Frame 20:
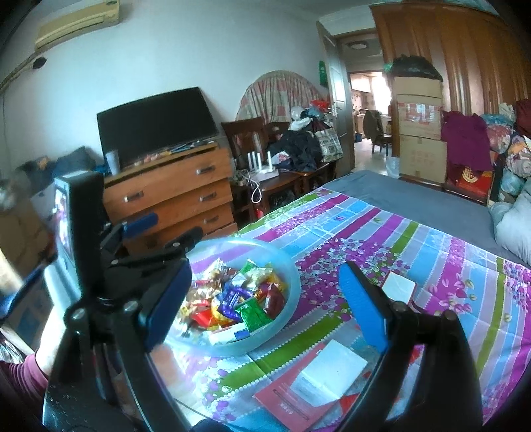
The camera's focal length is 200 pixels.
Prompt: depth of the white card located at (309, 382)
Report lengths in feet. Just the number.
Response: 0.6

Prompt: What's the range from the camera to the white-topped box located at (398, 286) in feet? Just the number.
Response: 1.0

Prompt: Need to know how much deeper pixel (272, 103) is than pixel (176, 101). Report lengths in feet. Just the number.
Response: 1.9

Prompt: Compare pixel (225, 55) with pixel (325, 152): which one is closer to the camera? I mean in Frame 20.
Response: pixel (225, 55)

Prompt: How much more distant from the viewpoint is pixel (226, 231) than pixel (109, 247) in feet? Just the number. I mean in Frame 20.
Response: 4.3

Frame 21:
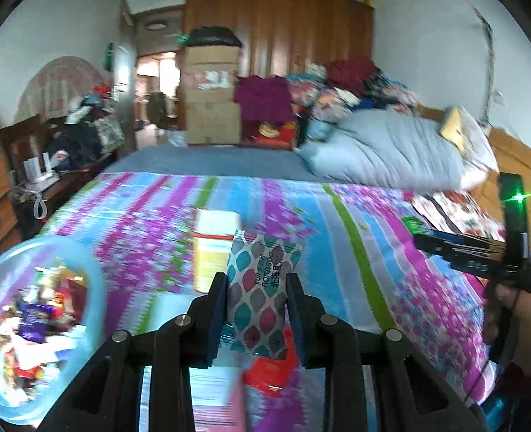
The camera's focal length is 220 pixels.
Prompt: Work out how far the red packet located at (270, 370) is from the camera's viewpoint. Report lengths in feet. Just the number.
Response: 0.8

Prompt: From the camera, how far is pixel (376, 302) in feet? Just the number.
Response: 1.3

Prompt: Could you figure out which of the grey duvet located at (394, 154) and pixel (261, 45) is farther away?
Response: pixel (261, 45)

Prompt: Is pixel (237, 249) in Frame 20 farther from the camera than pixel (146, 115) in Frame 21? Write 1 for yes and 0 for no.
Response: 0

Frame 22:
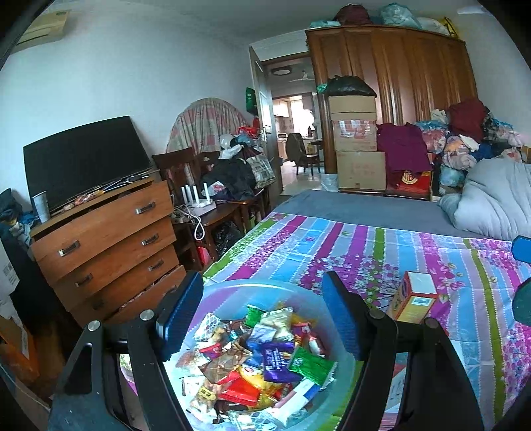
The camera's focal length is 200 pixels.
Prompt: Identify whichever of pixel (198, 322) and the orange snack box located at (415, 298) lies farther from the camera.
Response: pixel (198, 322)

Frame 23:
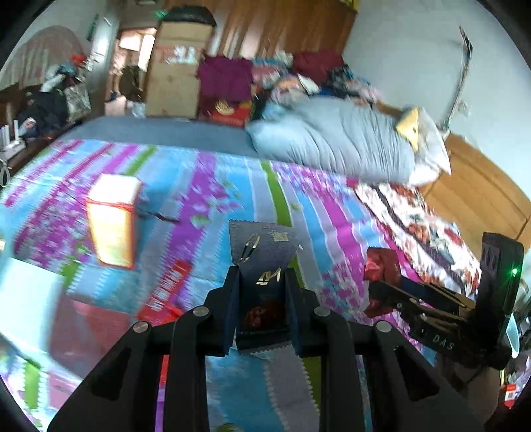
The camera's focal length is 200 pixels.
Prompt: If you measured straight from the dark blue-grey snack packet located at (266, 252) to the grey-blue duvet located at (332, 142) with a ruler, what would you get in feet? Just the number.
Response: 2.9

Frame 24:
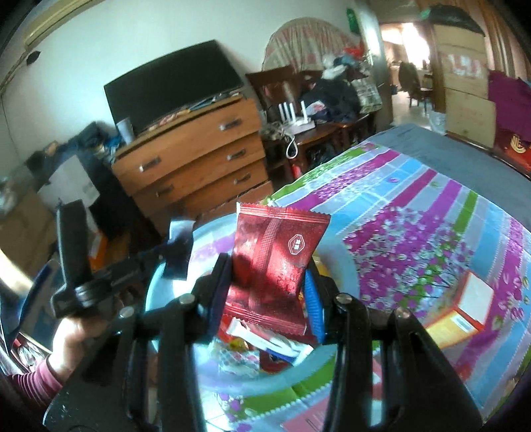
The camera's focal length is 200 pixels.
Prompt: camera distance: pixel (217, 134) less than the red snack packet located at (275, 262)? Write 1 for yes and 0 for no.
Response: 0

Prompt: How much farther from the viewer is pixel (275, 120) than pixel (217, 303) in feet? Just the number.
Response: 4.5

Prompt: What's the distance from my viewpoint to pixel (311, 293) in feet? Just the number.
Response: 0.3

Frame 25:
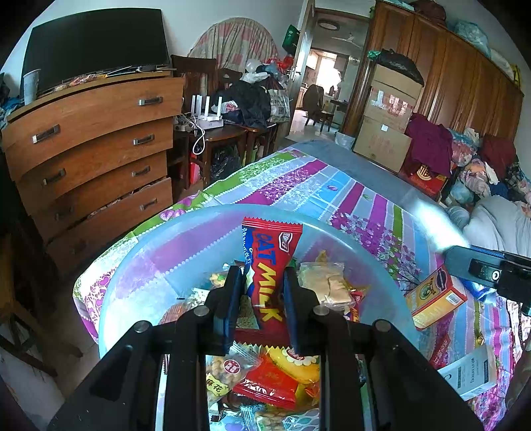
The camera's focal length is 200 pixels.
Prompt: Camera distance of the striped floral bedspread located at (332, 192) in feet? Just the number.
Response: 2.2

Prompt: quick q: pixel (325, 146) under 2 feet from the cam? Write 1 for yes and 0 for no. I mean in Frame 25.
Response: 0

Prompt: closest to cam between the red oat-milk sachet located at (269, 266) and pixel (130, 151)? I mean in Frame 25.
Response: red oat-milk sachet located at (269, 266)

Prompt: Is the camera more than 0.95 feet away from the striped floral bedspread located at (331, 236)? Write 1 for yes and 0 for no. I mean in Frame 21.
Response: 1

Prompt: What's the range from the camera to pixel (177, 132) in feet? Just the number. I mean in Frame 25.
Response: 3.4

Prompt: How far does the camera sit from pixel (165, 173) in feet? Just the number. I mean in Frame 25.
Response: 3.4

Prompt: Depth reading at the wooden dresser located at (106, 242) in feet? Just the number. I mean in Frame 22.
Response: 2.3

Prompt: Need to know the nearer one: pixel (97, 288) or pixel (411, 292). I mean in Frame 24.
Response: pixel (97, 288)

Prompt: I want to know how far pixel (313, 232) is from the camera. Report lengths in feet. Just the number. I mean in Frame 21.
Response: 2.0

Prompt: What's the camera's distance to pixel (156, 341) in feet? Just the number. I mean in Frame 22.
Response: 0.2

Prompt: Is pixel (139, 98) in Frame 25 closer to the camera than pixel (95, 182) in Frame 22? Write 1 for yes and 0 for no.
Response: 1

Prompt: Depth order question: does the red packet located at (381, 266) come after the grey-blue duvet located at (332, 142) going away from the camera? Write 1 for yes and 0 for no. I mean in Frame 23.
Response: 0

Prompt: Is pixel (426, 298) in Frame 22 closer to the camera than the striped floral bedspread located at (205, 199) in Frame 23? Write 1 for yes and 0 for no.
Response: 1

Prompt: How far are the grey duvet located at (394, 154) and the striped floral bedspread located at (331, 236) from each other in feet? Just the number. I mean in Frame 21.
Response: 2.0

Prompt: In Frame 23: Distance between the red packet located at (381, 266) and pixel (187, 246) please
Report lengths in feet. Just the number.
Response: 1.1

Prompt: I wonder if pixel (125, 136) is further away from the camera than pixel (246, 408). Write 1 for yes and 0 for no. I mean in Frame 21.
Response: 1

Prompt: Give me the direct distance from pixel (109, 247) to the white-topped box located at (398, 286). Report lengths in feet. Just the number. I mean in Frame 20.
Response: 1.5

